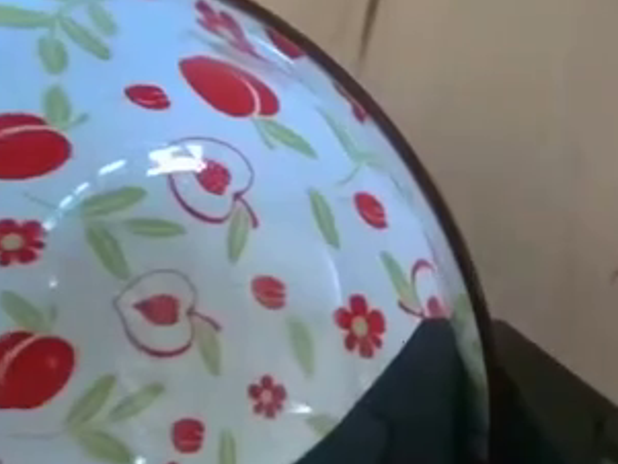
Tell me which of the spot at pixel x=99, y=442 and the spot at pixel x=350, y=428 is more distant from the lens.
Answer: The spot at pixel x=99, y=442
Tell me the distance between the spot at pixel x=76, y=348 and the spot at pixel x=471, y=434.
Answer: 8.7 centimeters
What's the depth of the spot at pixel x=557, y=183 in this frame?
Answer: 13.7 centimeters
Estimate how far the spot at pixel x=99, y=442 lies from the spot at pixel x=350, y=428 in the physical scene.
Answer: 8.6 centimeters
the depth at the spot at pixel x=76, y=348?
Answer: 14.2 centimeters
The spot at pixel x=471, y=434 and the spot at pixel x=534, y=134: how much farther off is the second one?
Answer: 5.1 centimeters
